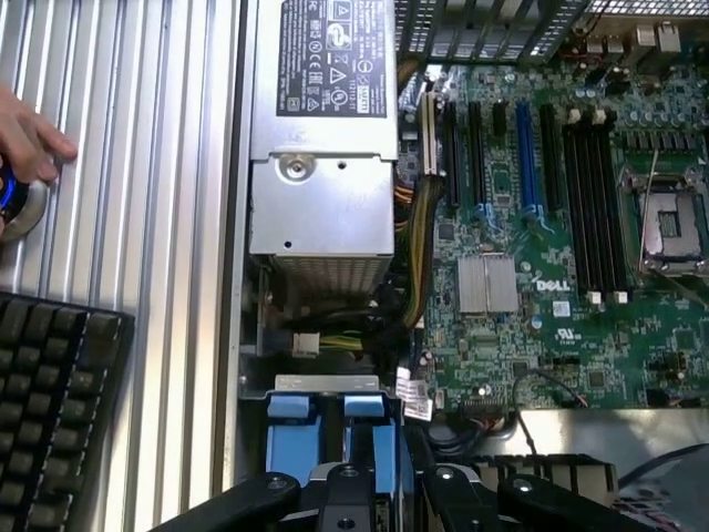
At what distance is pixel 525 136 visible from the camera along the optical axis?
1.140 ft

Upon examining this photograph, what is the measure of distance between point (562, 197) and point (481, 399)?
0.171 m

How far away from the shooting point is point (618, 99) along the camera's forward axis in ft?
1.193

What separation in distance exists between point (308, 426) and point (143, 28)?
395 millimetres

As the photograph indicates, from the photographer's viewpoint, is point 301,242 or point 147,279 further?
point 147,279

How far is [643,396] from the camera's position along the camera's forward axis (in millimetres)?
320

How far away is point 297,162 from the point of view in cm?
19.2

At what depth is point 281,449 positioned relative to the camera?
0.178m

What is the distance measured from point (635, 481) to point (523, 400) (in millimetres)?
90

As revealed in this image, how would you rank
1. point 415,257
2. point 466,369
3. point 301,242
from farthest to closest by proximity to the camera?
point 466,369 > point 415,257 > point 301,242

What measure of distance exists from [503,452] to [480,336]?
0.084 meters

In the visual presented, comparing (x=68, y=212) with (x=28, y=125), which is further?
(x=68, y=212)

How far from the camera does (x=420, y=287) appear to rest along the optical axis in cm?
25.4

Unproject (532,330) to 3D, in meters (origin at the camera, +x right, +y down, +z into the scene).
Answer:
(0.133, 0.045, 0.324)

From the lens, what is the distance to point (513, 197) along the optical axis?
34.5 cm

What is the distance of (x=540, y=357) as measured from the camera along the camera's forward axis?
0.320 metres

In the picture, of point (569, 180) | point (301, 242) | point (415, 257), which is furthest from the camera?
point (569, 180)

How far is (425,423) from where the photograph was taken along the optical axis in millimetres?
314

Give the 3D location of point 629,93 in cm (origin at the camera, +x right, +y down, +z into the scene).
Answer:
(23.4, -15.1, 36.5)

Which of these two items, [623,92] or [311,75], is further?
[623,92]

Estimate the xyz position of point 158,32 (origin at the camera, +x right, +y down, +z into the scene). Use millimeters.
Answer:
(-177, -217, 392)

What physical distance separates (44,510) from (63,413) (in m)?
0.061

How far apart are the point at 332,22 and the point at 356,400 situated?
173mm
